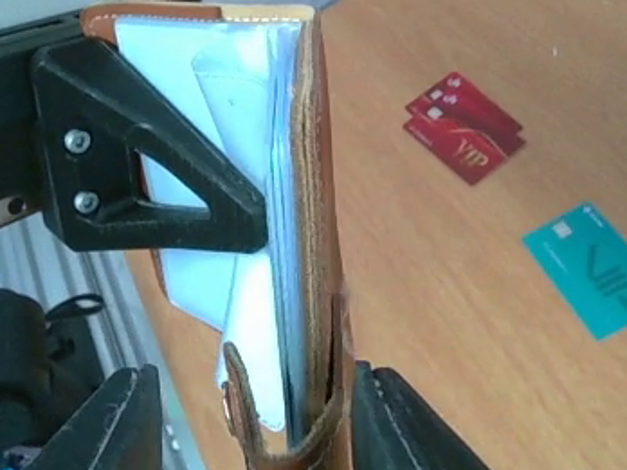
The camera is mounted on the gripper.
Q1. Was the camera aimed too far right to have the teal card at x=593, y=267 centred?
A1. no

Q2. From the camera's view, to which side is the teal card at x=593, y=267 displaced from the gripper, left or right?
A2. right

